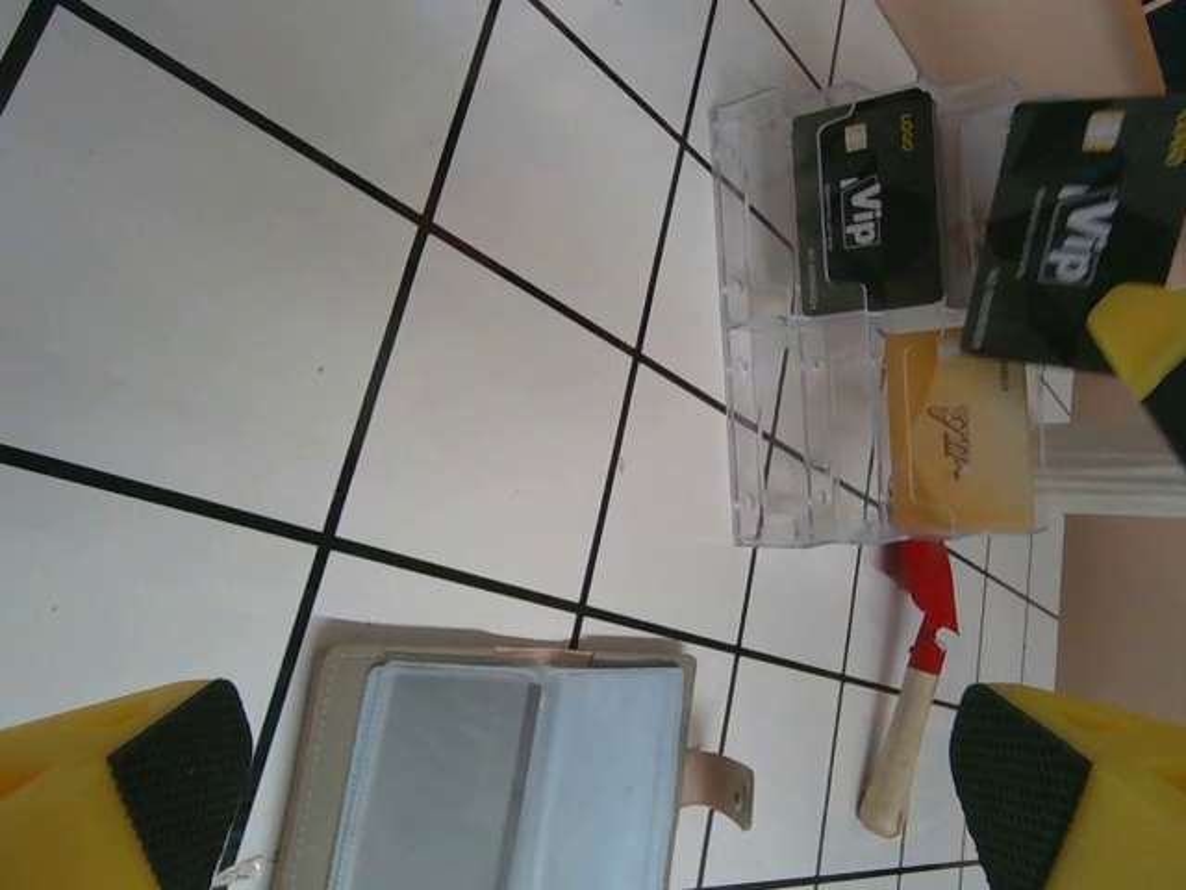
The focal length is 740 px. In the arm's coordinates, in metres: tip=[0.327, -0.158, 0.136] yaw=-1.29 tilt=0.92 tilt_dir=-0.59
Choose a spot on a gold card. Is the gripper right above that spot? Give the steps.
Gold card: pixel (955, 445)
Spot straight below the gripper: (239, 612)
Error right in the image ≈ 0.268 m
Error up in the image ≈ 0.054 m
Image right, in the arm's axes = (cos(yaw), sin(yaw)) = (cos(-1.29), sin(-1.29)) = (0.277, -0.961)
Image up, in the arm's axes = (-sin(yaw), cos(yaw)) = (0.961, 0.277)
Move = error right · image right + error up · image up = 0.268 · (0.277, -0.961) + 0.054 · (0.961, 0.277) = (0.126, -0.243) m
New position = tip + move = (0.327, -0.158) + (0.126, -0.243) = (0.453, -0.401) m
Length of the move = √(0.126² + (-0.243)²) = 0.274 m
Lined up (within 0.02 m)? 0.274 ≥ 0.02, so no
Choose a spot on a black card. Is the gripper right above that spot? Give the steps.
Black card: pixel (868, 197)
Spot straight below the gripper: (239, 612)
Error right in the image ≈ 0.230 m
Error up in the image ≈ 0.159 m
Image right, in the arm's axes = (cos(yaw), sin(yaw)) = (cos(-1.29), sin(-1.29)) = (0.277, -0.961)
Image up, in the arm's axes = (-sin(yaw), cos(yaw)) = (0.961, 0.277)
Move = error right · image right + error up · image up = 0.230 · (0.277, -0.961) + 0.159 · (0.961, 0.277) = (0.217, -0.177) m
New position = tip + move = (0.327, -0.158) + (0.217, -0.177) = (0.544, -0.335) m
Length of the move = √(0.217² + (-0.177)²) = 0.280 m
Lined up (within 0.02 m)? 0.280 ≥ 0.02, so no
